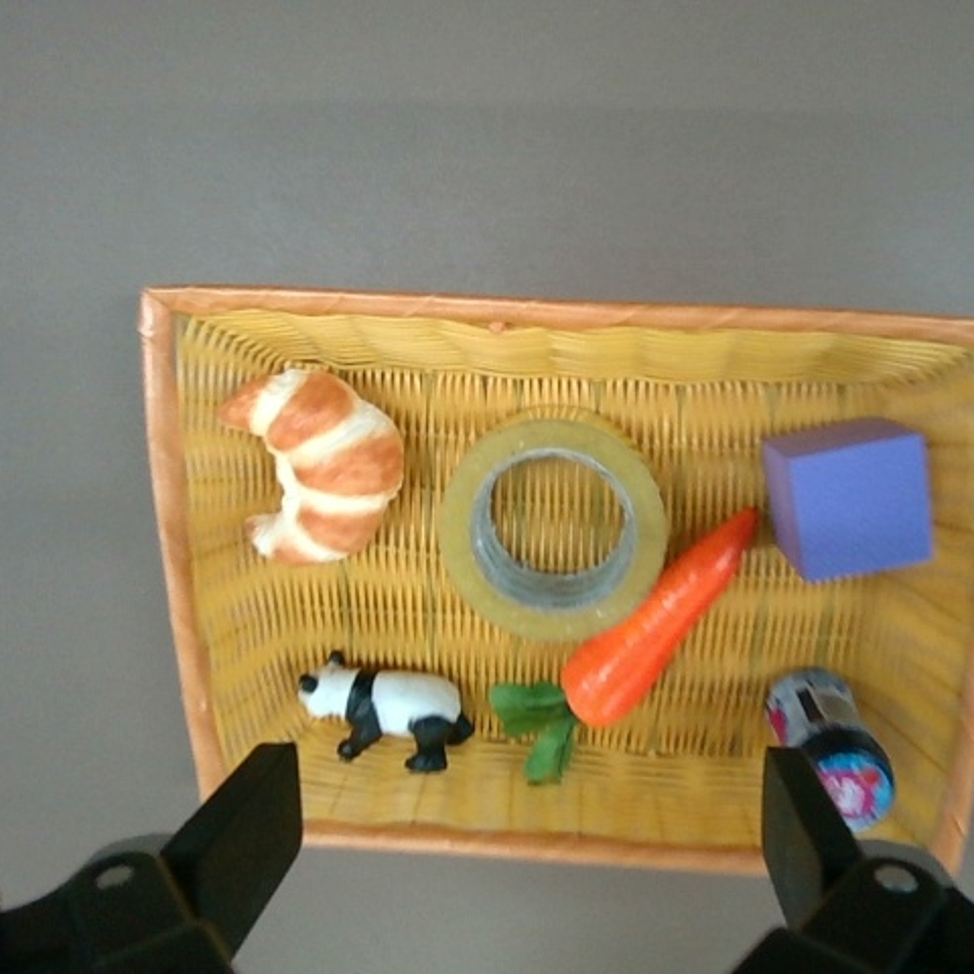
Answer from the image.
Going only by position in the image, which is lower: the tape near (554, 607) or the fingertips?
the fingertips
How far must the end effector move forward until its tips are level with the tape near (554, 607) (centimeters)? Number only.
22.6
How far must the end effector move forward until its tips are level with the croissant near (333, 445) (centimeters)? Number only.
21.6
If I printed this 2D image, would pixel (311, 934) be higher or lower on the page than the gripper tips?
lower
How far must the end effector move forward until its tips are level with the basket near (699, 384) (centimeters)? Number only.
25.5
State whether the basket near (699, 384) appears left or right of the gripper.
right
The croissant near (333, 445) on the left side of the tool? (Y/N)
Y
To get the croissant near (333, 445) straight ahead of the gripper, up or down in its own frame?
up
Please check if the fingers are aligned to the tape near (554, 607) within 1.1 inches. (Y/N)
Y
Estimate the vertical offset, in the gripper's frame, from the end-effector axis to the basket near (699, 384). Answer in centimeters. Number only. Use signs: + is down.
-9.8
